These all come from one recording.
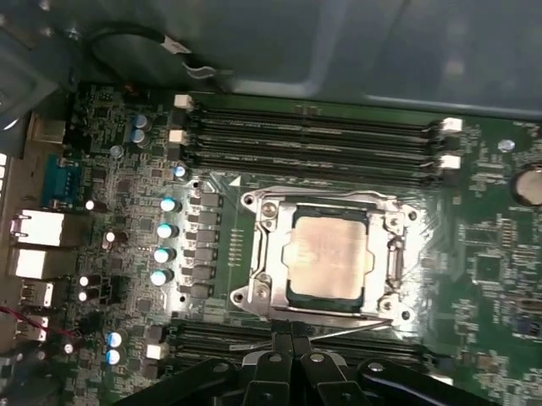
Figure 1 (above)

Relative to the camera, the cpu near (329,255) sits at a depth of 0.184 m.
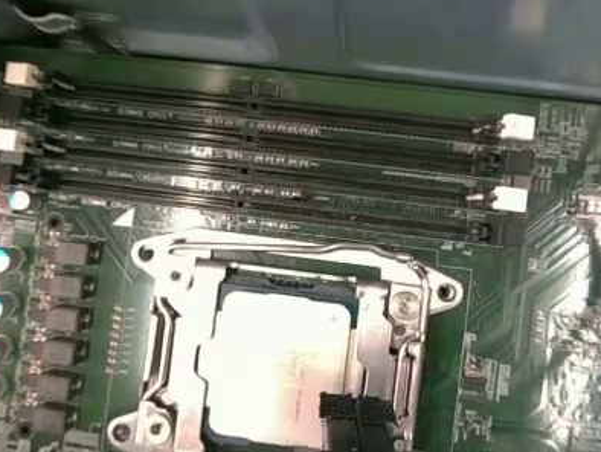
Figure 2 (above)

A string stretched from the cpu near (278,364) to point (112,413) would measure 0.057 m.
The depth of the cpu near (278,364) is 0.181 m.
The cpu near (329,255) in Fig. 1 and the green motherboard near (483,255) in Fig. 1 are 0.089 m apart.
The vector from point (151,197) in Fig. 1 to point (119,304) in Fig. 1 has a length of 0.065 m.
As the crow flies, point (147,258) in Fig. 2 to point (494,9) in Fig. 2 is 0.127 m.
